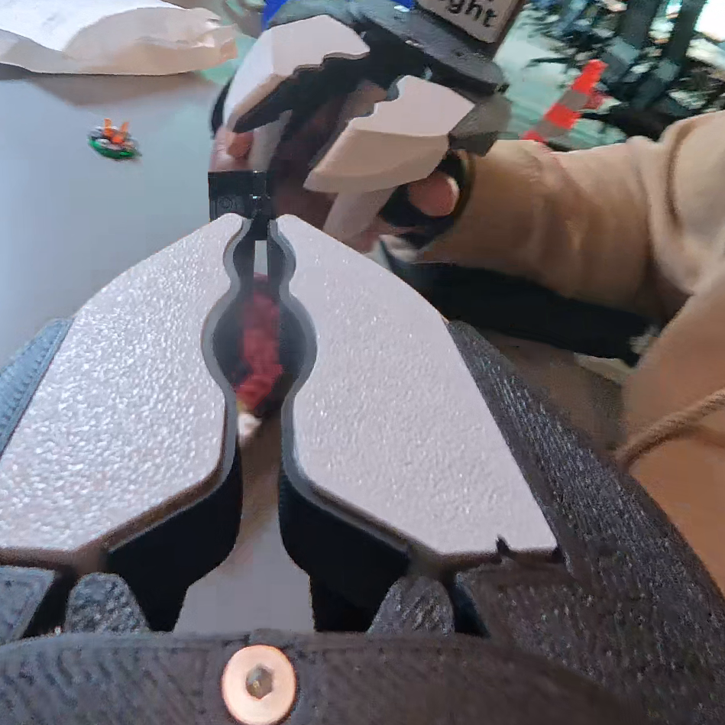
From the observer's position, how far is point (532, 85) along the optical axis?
163.01 inches

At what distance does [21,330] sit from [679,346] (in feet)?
0.983

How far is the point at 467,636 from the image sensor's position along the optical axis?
67mm

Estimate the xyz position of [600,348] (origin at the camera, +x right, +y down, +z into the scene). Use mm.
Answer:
(152, -14, 444)

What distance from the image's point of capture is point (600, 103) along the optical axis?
142.16 inches

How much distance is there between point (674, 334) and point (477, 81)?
16.0 cm

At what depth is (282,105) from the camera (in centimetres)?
17.8

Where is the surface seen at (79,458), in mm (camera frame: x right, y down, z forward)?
(-34, 11, 72)

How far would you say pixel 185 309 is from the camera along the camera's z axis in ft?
0.309

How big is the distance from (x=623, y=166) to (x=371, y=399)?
1.224 ft

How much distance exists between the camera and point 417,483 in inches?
2.99

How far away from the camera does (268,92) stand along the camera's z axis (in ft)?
0.553

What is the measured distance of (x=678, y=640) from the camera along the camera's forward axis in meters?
0.067

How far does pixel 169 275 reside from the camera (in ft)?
0.330

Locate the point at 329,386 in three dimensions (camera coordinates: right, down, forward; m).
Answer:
(-0.005, 0.003, 0.086)
